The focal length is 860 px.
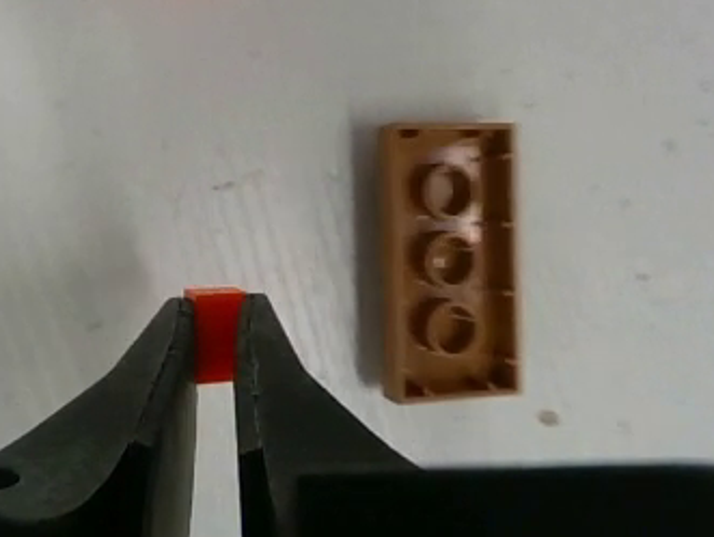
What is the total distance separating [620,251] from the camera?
0.760ft

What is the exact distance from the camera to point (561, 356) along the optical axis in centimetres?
22.7

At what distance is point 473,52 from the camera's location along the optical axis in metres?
0.213

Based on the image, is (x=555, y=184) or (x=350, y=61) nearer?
(x=350, y=61)

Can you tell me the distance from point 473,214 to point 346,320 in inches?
1.54

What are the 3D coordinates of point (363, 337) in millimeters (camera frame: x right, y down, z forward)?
(1, 16, 207)

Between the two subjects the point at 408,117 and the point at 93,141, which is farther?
the point at 408,117

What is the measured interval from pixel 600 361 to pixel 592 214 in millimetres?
38

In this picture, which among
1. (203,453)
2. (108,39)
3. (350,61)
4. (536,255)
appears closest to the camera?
(203,453)

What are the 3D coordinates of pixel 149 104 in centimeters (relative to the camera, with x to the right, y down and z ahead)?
(-4.6, -3.7, 18.5)

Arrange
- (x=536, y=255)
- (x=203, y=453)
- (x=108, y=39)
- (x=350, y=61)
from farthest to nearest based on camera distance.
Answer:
(x=536, y=255)
(x=350, y=61)
(x=108, y=39)
(x=203, y=453)

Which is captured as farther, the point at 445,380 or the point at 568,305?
the point at 568,305

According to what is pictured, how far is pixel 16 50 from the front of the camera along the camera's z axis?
0.173 metres

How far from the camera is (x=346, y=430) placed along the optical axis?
8.9 centimetres

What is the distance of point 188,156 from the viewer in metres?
0.189

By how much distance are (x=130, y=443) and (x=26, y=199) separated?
110 mm

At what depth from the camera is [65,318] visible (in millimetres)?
181

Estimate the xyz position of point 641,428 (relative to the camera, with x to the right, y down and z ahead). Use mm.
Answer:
(74, 41, 238)

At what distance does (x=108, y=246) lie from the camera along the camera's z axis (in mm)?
184

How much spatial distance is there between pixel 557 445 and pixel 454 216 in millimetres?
69

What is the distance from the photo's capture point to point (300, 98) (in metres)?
0.197

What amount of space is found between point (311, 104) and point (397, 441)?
83 millimetres

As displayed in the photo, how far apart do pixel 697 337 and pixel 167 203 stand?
147mm
